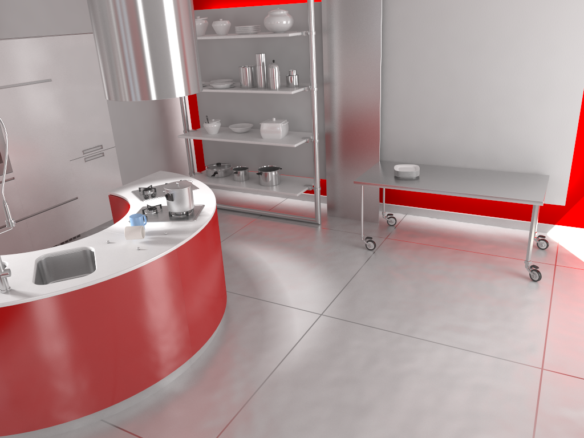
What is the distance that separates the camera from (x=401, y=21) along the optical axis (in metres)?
4.60

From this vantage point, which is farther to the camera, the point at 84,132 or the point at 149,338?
the point at 84,132

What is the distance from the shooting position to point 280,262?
4.63 metres

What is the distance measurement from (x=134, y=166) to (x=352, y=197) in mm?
2517

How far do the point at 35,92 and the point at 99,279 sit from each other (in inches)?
111

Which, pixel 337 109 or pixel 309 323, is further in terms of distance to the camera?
pixel 337 109

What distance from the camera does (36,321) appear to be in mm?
2521

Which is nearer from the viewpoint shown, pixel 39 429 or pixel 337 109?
pixel 39 429

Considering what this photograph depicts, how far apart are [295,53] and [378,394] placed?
11.7 feet

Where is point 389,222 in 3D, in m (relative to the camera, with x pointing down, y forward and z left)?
(0.03, 5.27, -1.01)

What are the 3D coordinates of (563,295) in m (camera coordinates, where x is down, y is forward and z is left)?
(0.59, 3.87, -2.08)

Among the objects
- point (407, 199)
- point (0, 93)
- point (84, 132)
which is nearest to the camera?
point (0, 93)

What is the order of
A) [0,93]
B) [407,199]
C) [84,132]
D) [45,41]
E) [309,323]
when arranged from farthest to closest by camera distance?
[407,199]
[84,132]
[45,41]
[0,93]
[309,323]

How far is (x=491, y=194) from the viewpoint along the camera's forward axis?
405 cm

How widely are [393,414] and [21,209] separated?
3757mm

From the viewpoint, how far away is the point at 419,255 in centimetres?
462

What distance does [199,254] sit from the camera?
321cm

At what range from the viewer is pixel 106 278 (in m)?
2.64

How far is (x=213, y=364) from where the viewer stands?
3.32m

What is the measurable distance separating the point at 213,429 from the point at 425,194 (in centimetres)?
350

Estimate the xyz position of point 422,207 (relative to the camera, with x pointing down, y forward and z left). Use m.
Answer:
(-0.12, 5.47, -1.41)

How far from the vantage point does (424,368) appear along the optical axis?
3168 mm

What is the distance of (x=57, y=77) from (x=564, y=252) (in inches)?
195
